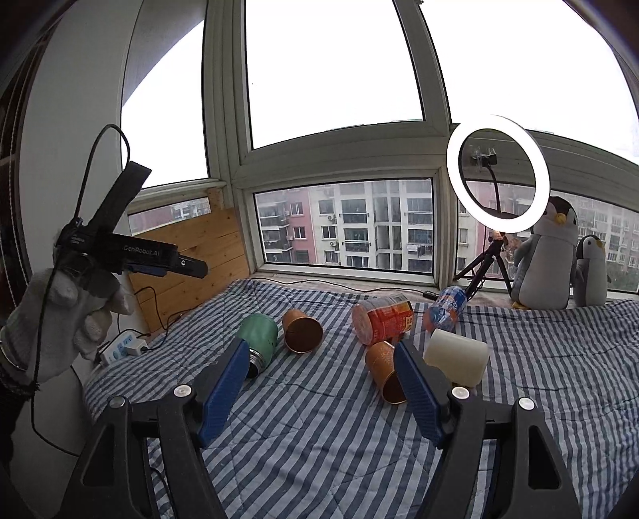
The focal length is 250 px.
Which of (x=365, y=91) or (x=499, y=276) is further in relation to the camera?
(x=499, y=276)

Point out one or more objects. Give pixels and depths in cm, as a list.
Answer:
- flask [258, 339]: 40.0 cm
- white cup [455, 357]: 29.9 cm

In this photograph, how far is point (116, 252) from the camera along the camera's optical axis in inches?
5.91

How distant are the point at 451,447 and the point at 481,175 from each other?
1.987 feet

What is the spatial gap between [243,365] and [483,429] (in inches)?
3.82

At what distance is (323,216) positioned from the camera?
0.79 metres

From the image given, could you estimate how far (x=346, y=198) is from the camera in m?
0.73

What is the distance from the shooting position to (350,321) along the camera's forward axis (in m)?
0.53

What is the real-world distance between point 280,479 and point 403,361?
0.24 metres

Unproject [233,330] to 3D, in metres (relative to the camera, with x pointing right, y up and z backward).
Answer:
(-0.200, -0.124, -0.537)

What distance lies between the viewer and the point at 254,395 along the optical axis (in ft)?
1.16

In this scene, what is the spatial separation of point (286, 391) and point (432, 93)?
731mm

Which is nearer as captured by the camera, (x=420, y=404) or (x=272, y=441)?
(x=420, y=404)

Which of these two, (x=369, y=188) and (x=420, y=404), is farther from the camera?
(x=369, y=188)

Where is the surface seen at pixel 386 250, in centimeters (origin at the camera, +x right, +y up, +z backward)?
(20.3, 8.2, -73.5)

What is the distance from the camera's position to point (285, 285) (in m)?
0.80

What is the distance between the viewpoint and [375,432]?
0.27 metres

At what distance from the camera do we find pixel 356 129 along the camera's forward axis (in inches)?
22.74
